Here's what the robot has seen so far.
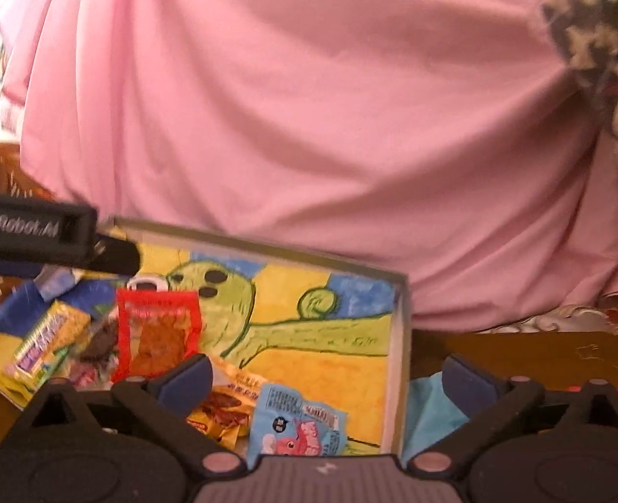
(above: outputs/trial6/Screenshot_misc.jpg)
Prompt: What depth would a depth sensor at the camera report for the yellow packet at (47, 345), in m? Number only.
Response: 0.245

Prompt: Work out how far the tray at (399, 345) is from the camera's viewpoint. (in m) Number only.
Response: 0.278

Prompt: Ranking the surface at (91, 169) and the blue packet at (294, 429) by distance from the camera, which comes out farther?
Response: surface at (91, 169)

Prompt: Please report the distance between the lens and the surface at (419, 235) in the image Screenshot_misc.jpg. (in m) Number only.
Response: 0.339

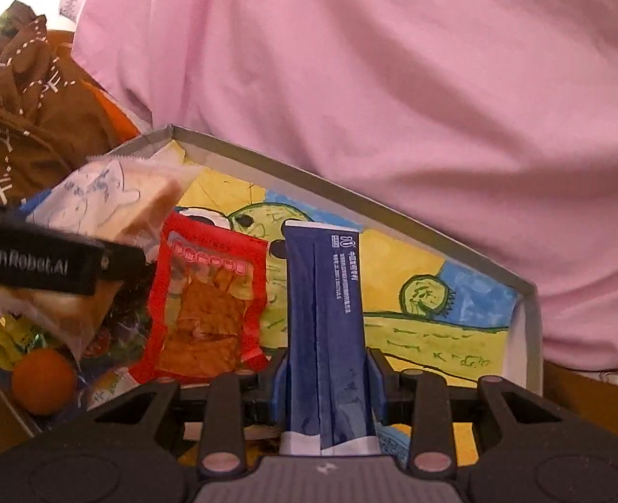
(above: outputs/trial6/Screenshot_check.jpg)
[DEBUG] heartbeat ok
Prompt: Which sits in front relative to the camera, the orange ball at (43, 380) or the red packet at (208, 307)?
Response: orange ball

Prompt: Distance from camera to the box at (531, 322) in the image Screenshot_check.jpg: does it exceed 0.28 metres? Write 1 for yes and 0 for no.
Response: 0

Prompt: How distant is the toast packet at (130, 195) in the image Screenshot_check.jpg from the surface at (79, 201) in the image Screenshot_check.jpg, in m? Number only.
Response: 0.031

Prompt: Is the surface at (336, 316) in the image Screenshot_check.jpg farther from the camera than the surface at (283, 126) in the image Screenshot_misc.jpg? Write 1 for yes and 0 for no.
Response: 0

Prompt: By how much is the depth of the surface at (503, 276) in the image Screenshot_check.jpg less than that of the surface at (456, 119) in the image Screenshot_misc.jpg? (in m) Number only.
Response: 0.071

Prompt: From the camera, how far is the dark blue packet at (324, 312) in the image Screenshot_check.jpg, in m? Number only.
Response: 0.140

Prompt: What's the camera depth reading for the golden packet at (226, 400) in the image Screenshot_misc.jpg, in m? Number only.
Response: 0.208

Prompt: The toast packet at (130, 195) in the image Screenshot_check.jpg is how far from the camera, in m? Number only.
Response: 0.180

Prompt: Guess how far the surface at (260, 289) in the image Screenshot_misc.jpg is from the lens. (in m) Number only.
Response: 0.346

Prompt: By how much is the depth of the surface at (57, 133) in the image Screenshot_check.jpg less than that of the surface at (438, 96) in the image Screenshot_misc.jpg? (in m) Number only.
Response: 0.093

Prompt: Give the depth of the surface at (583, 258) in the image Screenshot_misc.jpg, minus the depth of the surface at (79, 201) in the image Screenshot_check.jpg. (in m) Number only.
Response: 0.130

